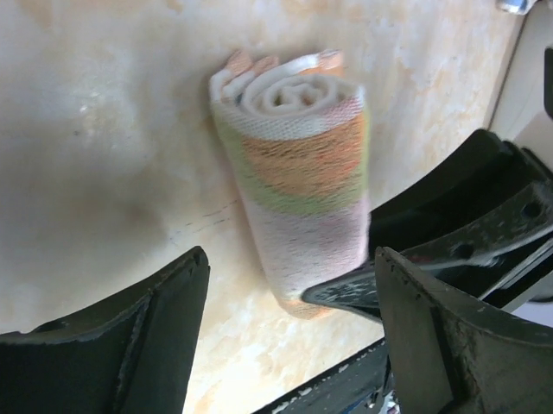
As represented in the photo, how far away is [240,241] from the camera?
192mm

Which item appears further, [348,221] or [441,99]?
[441,99]

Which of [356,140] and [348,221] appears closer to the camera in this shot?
[356,140]

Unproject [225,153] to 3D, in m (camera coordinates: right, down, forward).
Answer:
(-0.023, -0.024, 0.167)

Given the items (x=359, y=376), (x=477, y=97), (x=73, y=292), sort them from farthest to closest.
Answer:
(x=477, y=97) → (x=359, y=376) → (x=73, y=292)

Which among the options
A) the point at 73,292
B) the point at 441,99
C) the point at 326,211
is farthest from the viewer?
the point at 441,99

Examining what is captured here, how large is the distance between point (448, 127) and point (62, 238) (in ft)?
1.26

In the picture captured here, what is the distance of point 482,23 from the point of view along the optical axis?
386 millimetres

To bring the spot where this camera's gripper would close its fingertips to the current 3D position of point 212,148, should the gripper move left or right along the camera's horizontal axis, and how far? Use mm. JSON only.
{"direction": "left", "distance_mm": 33}

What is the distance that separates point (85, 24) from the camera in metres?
0.11

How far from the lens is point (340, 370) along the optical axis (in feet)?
1.14

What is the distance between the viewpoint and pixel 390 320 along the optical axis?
0.395ft

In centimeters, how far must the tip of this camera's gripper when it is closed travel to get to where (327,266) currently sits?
3.3

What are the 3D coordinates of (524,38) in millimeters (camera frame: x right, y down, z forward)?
(353, -240, 512)

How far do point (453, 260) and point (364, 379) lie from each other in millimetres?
292

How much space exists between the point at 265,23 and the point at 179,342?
0.13 meters

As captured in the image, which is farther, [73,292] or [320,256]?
[320,256]

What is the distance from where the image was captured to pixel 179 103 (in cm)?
14.3

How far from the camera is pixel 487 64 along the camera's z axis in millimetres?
445

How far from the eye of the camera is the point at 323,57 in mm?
193

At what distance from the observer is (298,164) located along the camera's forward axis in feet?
0.47

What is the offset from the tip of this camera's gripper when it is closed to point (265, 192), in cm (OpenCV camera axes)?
(-1.0, -2.5, 0.5)

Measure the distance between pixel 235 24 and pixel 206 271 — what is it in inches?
3.92

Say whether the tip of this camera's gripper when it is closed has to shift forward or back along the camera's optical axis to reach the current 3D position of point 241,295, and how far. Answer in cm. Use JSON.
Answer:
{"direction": "forward", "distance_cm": 5.6}

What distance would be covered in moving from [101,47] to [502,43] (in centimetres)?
52.1

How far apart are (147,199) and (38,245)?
39mm

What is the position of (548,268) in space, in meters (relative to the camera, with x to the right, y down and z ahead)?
(0.126, 0.029, 0.166)
